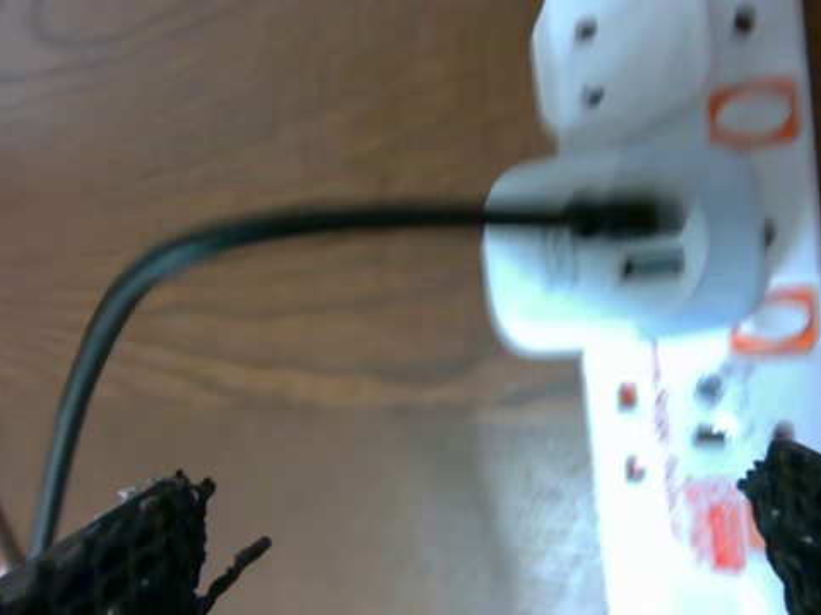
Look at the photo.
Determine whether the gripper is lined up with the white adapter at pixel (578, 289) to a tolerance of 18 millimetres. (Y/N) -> N
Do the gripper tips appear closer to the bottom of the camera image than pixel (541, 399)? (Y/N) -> Y
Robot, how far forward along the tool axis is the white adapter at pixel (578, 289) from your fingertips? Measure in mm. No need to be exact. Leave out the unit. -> 55
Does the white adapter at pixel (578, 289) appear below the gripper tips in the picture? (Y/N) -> N
